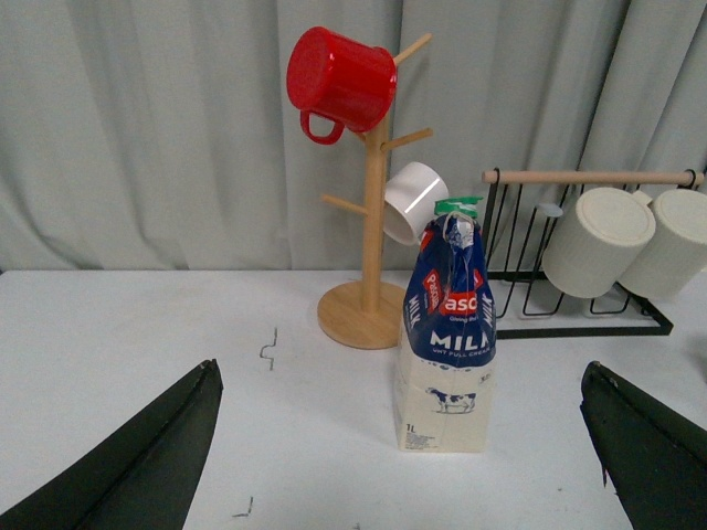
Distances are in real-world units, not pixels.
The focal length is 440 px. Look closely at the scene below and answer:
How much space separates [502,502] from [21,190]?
0.620 m

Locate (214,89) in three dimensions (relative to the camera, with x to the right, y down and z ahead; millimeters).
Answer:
(-147, -193, 465)

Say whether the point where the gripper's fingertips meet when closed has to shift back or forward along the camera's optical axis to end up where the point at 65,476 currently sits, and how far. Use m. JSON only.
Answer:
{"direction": "back", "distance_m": 0.037}

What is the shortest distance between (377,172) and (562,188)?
0.251 metres

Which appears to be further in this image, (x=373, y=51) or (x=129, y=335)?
(x=129, y=335)

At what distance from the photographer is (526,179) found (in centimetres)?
47.5

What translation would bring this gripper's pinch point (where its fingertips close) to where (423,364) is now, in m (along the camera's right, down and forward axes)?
(0.043, 0.048, 0.228)

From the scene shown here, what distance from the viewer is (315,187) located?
533 mm

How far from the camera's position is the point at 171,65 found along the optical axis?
0.444 m

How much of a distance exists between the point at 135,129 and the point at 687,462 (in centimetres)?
55.1

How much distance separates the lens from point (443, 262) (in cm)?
31.3

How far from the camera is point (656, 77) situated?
480 millimetres

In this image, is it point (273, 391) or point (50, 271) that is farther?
point (50, 271)

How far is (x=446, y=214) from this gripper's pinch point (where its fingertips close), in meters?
0.219

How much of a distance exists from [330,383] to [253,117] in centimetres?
30.0

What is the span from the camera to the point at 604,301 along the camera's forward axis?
553mm

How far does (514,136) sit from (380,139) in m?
0.201

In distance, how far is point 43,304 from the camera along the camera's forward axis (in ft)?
1.800

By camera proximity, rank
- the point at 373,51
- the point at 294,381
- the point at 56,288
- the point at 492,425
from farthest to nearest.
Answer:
the point at 56,288, the point at 294,381, the point at 492,425, the point at 373,51

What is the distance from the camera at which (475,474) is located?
36.3 centimetres

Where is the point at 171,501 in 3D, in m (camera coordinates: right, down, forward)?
(-0.033, 0.042, 0.080)

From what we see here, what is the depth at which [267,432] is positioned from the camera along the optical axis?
0.394m

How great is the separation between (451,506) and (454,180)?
36.1 centimetres

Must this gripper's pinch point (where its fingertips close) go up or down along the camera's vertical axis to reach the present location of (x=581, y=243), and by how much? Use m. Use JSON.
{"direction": "up", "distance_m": 0.049}

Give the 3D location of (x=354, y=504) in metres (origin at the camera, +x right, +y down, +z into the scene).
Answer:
(0.000, 0.180, 0.339)

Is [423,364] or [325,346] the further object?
[325,346]

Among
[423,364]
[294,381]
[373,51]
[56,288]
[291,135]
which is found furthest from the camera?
[56,288]
